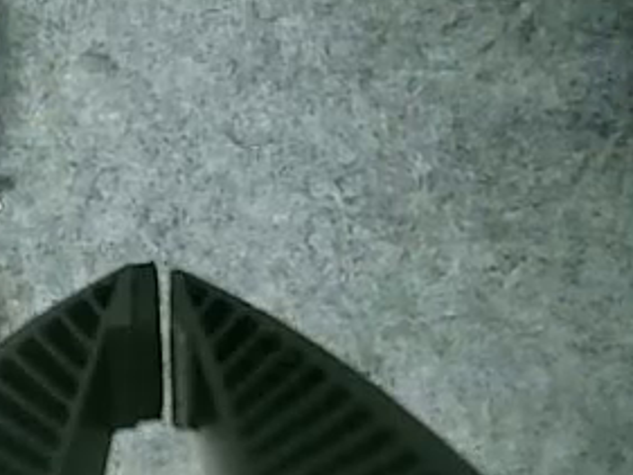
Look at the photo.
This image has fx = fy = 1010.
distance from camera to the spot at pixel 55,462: 9.5cm
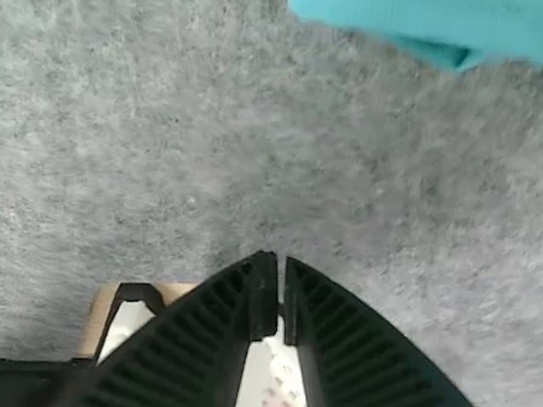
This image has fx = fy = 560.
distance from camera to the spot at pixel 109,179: 21.6cm
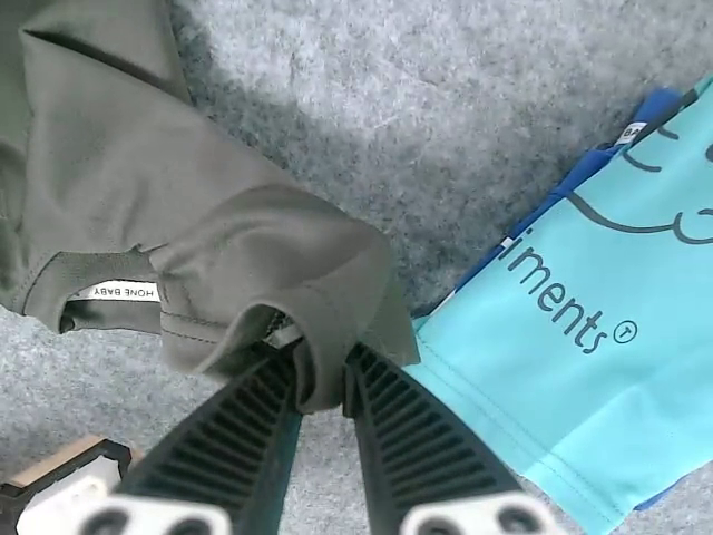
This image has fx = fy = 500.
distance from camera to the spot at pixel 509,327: 20.8cm
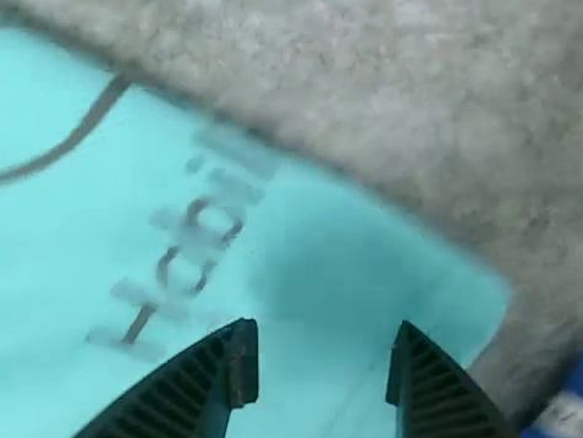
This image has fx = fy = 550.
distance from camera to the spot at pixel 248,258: 13.7cm
